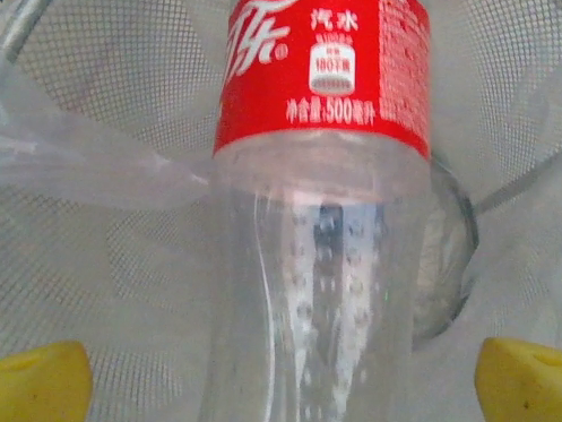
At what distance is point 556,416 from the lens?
70 millimetres

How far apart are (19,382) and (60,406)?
1.4 centimetres

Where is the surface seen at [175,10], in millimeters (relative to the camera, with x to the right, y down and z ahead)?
(-50, -95, 207)

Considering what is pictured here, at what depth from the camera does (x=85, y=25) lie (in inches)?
7.09

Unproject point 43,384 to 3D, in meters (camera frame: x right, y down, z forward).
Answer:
(-0.042, 0.031, 0.078)

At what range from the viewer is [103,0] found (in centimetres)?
18.1

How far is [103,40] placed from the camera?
0.622 ft

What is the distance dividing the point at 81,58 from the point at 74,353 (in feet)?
0.461

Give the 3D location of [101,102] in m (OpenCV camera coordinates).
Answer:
(-0.083, -0.050, 0.201)

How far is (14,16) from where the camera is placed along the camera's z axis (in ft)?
0.523

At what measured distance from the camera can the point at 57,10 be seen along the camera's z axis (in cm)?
16.8

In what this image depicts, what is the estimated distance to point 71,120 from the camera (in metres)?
0.185

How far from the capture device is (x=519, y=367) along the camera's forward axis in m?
0.080

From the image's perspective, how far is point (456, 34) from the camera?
23.2 cm
